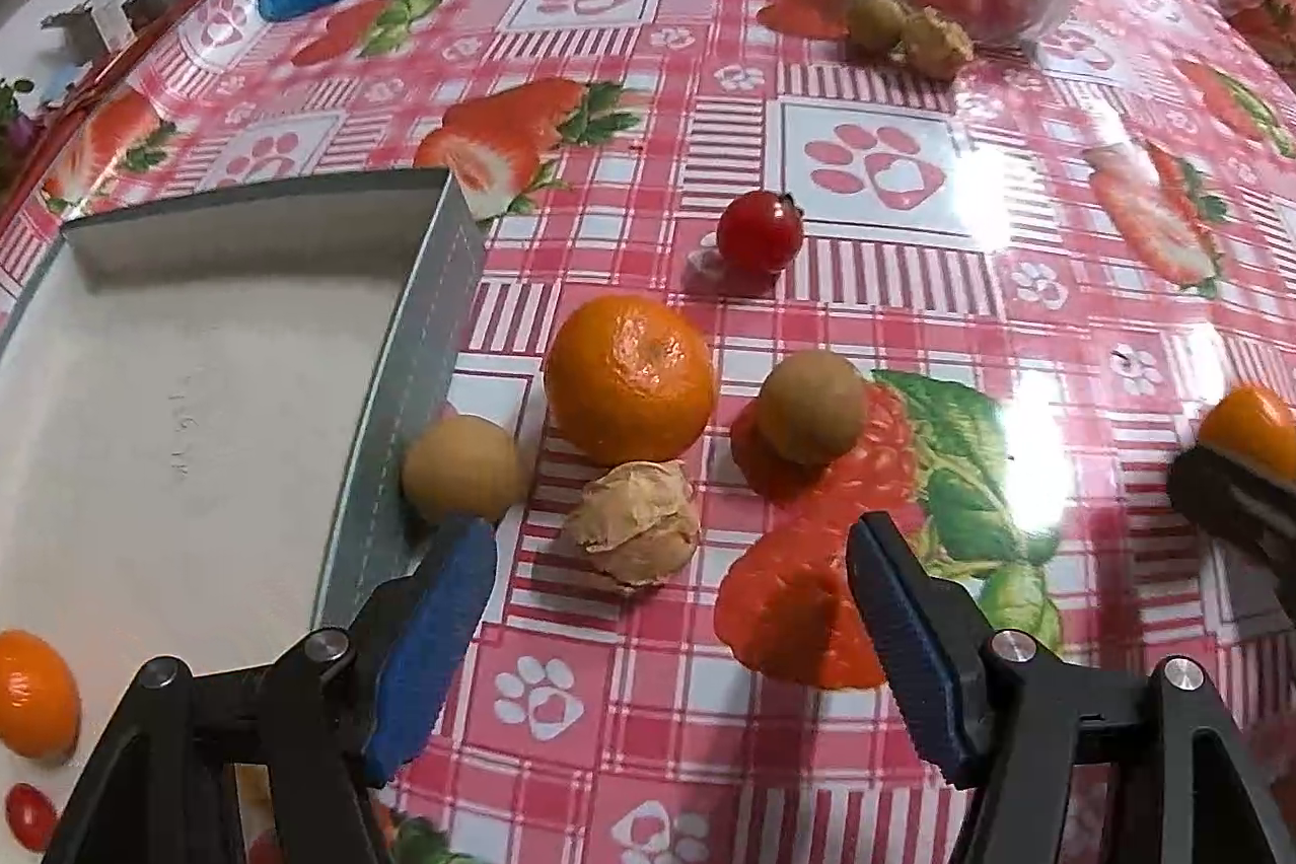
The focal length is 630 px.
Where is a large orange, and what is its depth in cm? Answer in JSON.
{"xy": [626, 365], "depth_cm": 12.5}
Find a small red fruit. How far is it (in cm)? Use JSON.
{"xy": [762, 228], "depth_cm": 16.0}
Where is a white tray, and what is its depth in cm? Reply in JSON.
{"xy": [215, 379], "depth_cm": 16.1}
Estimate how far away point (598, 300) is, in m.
0.133
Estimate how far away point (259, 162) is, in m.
0.227
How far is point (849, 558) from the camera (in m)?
0.115
